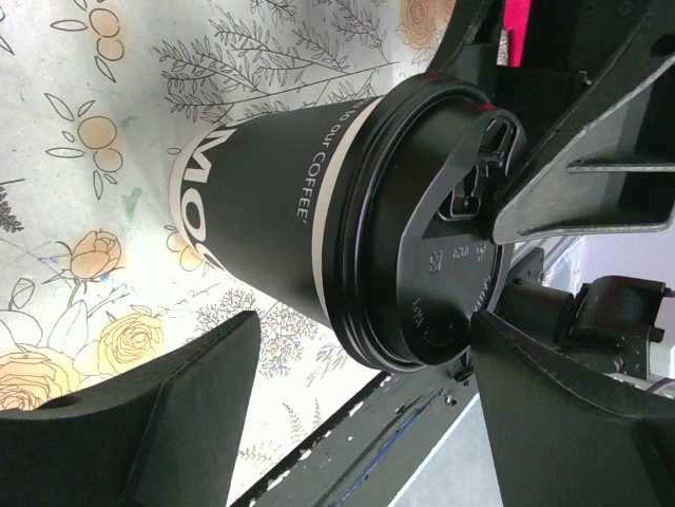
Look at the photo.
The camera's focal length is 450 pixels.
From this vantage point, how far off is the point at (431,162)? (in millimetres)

110 mm

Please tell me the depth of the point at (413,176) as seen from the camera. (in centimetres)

11.0 cm

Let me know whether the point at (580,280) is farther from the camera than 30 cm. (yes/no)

yes

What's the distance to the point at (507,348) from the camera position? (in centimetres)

10.8 cm

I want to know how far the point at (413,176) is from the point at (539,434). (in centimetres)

6.3 cm

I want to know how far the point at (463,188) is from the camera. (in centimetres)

12.5 cm

